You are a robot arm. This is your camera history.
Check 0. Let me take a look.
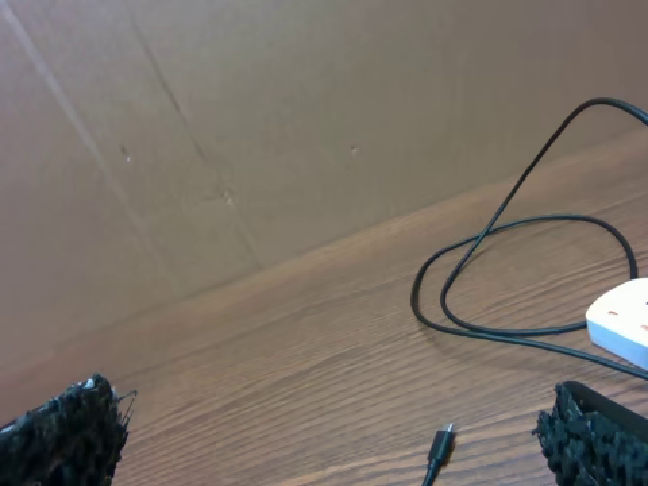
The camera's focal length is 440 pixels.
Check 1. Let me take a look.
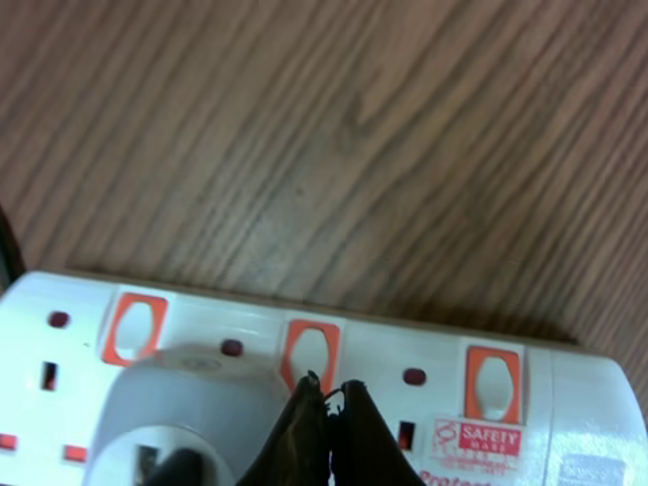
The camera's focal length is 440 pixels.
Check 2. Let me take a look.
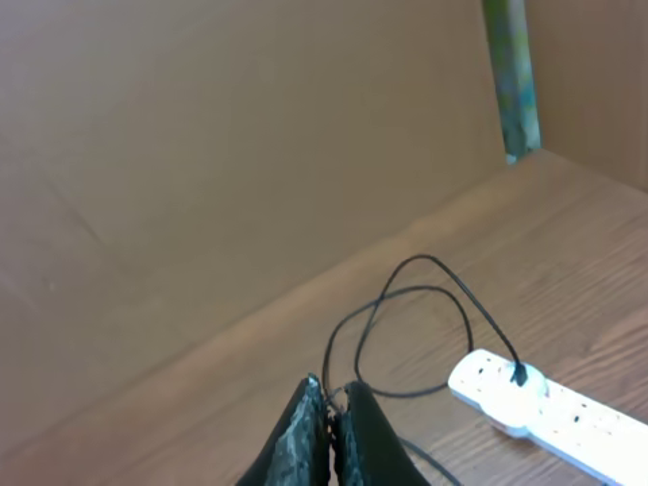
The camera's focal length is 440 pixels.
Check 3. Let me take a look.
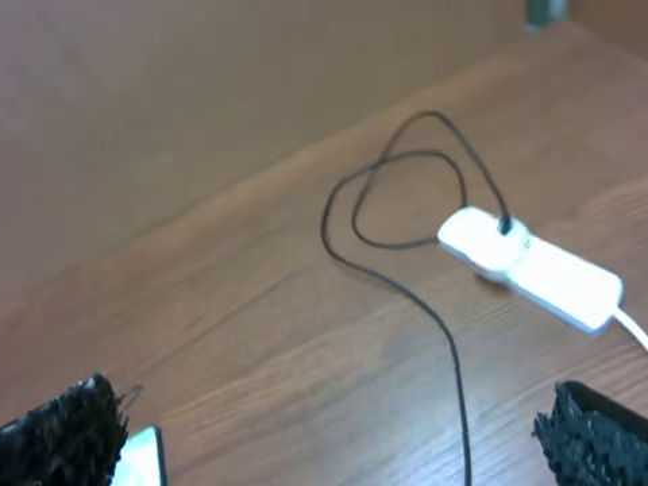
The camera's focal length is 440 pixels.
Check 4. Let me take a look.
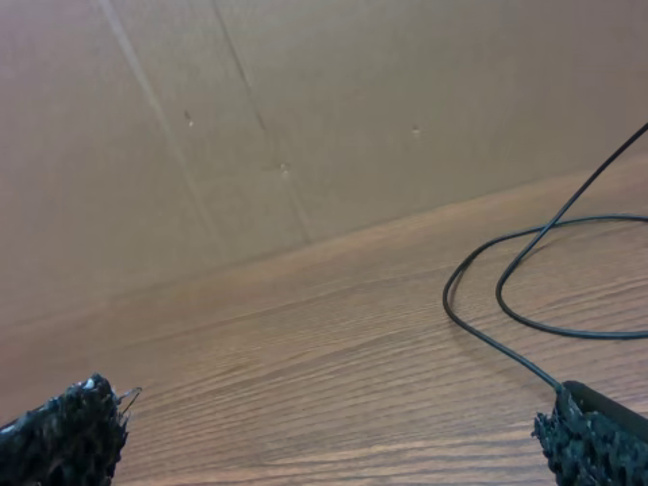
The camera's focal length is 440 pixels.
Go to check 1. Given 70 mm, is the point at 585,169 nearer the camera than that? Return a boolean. False
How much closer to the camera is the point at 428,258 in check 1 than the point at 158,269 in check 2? 553 mm
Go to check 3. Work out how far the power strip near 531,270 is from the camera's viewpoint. About 468 mm
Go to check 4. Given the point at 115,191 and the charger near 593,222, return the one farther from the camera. The point at 115,191
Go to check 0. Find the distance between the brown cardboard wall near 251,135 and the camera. About 597 mm
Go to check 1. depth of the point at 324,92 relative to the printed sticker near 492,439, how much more About 34 mm
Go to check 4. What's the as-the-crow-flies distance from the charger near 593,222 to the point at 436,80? About 253 mm
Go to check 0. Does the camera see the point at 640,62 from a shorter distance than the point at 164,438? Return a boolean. False
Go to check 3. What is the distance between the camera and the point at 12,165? About 687 mm
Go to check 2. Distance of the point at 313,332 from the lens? About 699 mm
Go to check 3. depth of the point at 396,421 About 459 mm
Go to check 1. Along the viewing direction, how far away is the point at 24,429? About 137 mm
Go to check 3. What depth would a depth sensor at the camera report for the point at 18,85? About 616 mm
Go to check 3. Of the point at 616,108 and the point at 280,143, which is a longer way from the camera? The point at 280,143
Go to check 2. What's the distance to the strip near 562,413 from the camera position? About 426 mm
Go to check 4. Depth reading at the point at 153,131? About 635 mm
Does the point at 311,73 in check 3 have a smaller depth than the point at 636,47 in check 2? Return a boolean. False
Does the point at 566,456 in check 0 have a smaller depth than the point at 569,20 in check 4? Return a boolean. True
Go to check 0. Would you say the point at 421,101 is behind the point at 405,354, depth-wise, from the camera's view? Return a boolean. True
